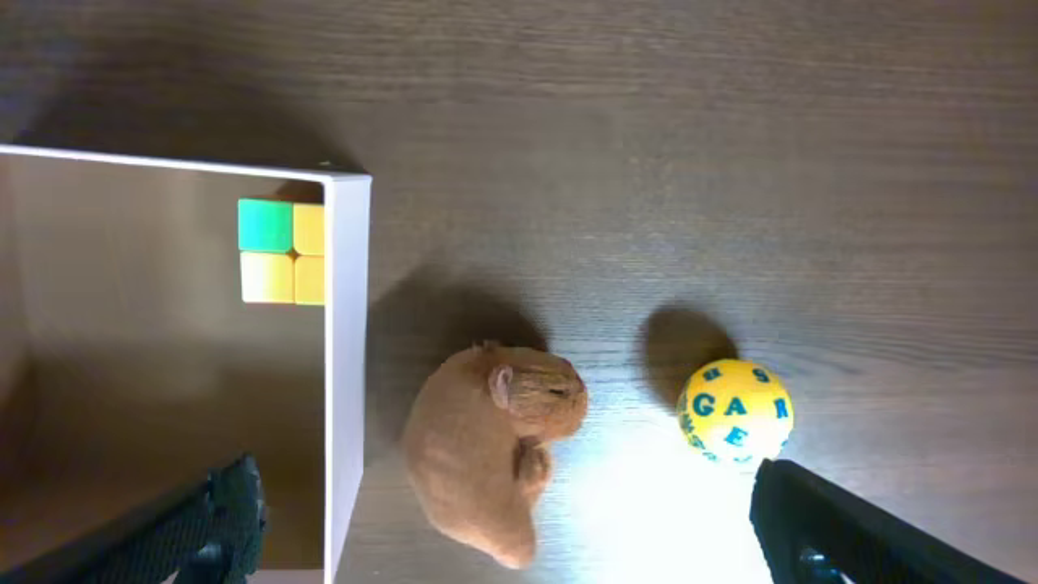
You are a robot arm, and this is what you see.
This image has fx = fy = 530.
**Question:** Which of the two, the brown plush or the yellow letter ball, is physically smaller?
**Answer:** yellow letter ball

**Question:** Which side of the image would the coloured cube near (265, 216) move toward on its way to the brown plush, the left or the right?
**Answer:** right

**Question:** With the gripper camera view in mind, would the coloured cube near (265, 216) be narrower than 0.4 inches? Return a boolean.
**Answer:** false

